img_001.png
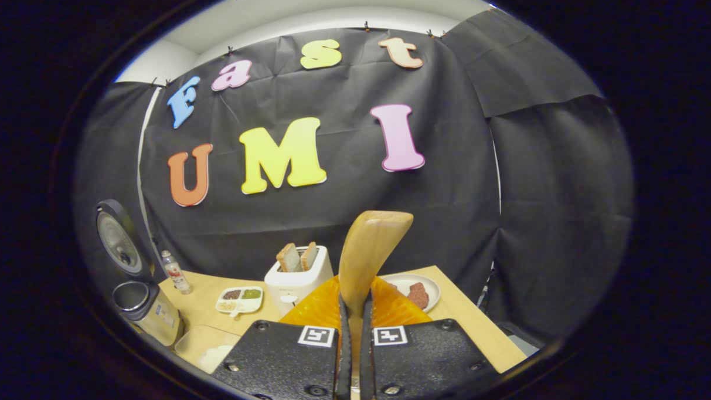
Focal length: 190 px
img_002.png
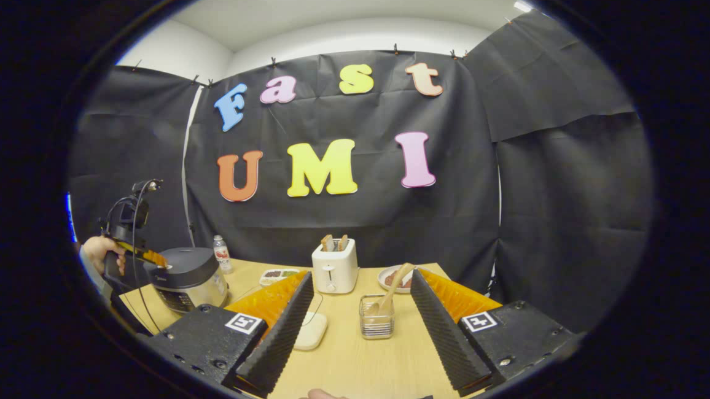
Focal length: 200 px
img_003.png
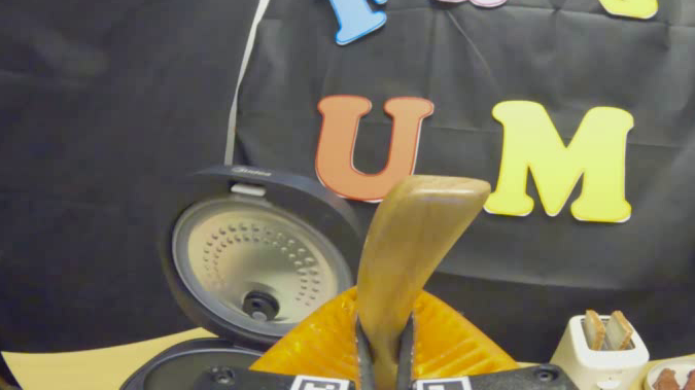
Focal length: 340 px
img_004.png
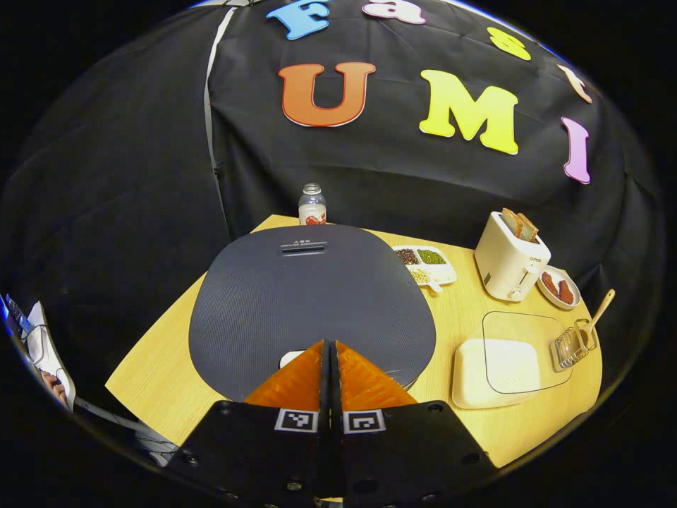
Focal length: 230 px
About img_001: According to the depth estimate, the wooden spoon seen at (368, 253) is 9.7 cm from the camera.
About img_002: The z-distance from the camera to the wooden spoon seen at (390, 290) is 40.2 cm.
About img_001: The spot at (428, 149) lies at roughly 67.6 cm from the camera.
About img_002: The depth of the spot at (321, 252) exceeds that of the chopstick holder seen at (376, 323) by 27.6 cm.
